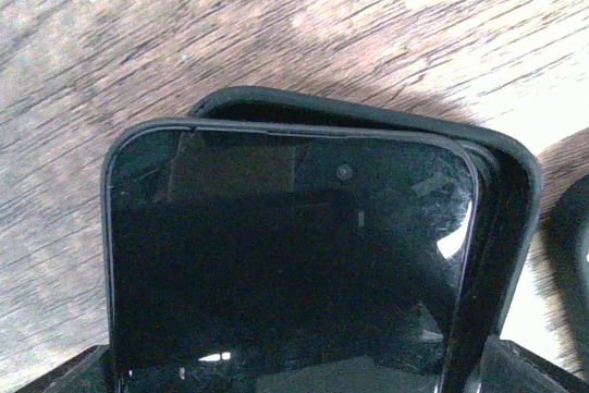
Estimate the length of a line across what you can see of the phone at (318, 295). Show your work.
Actual span ≈ 7.1 cm
Edge pixels: (109, 293), (458, 297)
Apparent span = sqrt((458 - 109)^2 + (297 - 293)^2) = 349 px
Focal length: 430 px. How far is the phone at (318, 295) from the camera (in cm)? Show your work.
Distance from the camera = focal length * actual span / apparent span = 430 * 7.1 / 349 = 8.7 cm
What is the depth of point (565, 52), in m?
0.090
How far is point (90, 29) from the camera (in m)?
0.085
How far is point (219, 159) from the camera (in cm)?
7.8
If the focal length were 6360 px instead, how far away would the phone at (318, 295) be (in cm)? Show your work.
Distance from the camera = focal length * actual span / apparent span = 6360 * 7.1 / 349 = 129.4 cm
